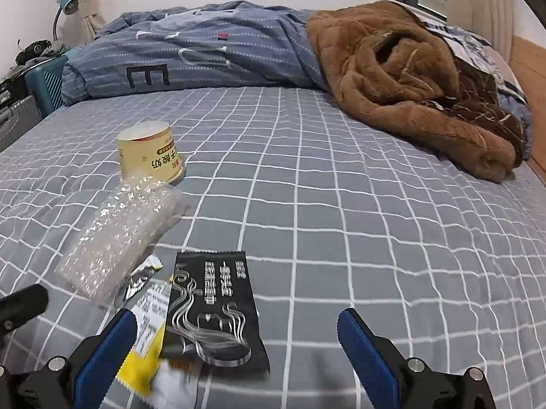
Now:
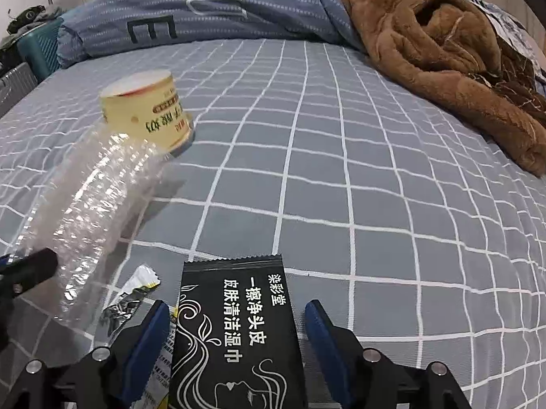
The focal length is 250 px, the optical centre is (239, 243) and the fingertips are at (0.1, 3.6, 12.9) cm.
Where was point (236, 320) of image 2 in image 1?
[213, 282]
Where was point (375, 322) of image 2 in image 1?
[313, 288]
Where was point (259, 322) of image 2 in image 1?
[228, 284]
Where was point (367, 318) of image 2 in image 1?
[306, 286]
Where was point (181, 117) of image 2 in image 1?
[176, 158]
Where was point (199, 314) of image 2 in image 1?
[188, 278]
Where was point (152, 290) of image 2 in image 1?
[157, 270]
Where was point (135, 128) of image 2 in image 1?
[145, 165]
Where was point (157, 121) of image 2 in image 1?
[159, 160]
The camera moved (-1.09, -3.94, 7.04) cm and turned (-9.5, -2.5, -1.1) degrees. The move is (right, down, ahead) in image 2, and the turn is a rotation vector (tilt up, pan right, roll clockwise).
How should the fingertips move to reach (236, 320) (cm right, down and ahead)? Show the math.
In image 1: (213, 282)
Lens distortion: small
With the camera's turn undone = (213, 282) rotated by (9.5, 2.5, 1.1) degrees = (224, 240)
Disparity in y = 240 − 320 = -80 px
Pixels from centre = 240 − 243 = -3 px
Depth = (focal length × move down − pixels from centre × move ahead) ÷ disparity = (250 × (-3.94) − (-3) × 7.04) ÷ (-80) = (-985 − (-21.12)) ÷ (-80) = -963.88 ÷ (-80) = 12.0 cm
Right of the camera = (x − centre x) × depth ÷ focal length = (236 − 239) × 12.0 ÷ 250 = -0.1 cm
Down from the camera = (y − centre y) × depth ÷ focal length = (320 − 243) × 12.0 ÷ 250 = 3.7 cm
From the fingertips = (right, down, depth) − fingertips = (-0.1, 3.7, 12.0) − (0.1, 3.6, 12.9) = (-0.2, 0.1, -0.9) cm
Between the fingers? yes
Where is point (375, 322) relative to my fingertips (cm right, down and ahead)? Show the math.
In image 1: (313, 288)
Lens distortion: too large to triangulate
Estimated depth ≈ 12.3 cm
Right of the camera ≈ 7.8 cm
Down from the camera ≈ 4.5 cm
From the fingertips = (right, down, depth) − fingertips = (7.8, 4.5, 12.3) − (0.1, 3.6, 12.9) = (7.7, 0.9, -0.6) cm
Between the fingers? no
